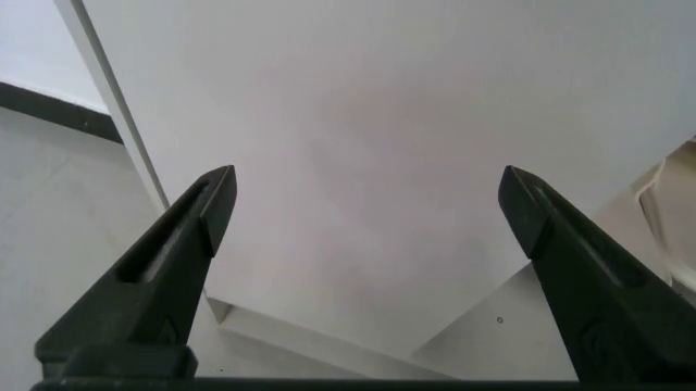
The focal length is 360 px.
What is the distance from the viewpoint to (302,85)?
0.540 feet

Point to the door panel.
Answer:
[392, 141]

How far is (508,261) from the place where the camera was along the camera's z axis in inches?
9.33

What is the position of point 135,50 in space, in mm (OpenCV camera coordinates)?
(-99, -68, 165)

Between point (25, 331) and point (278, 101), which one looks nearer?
point (278, 101)

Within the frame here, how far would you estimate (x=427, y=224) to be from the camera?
22.2 cm

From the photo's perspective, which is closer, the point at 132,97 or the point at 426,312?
the point at 132,97

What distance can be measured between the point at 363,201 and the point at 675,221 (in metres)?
0.403

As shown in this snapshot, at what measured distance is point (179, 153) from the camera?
22.0 cm

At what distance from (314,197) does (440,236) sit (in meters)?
0.085

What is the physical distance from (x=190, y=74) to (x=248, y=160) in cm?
5.8

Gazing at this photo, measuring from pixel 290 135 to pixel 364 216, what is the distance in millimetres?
74

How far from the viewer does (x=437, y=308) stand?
1.017 feet

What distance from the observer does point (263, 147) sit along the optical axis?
201 millimetres

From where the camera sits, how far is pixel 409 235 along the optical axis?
0.773 ft

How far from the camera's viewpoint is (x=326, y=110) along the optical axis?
0.566ft

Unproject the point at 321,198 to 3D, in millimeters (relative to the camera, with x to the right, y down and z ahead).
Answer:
(-16, 2, 226)
